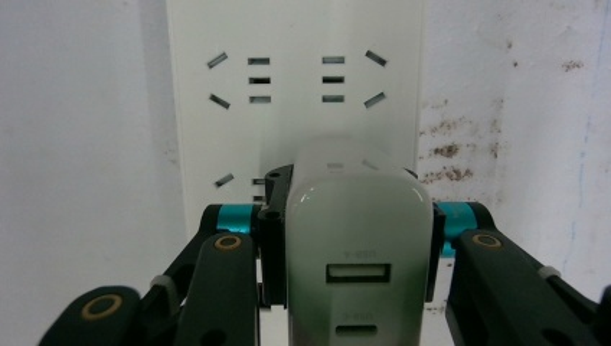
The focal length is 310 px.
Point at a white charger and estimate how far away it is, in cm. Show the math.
Position in the image: (356, 244)
Edges: (286, 241), (431, 241)
Span in pixels = 431 - 286 = 145 px
Real span ≈ 3.0 cm
Depth = focal length × real span / span in pixels = 310 × 3.0 / 145 = 6.4 cm
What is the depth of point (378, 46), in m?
0.103
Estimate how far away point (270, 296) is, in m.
0.081
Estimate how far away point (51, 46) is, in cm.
13.3
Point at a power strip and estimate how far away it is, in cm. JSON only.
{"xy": [296, 92], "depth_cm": 10.7}
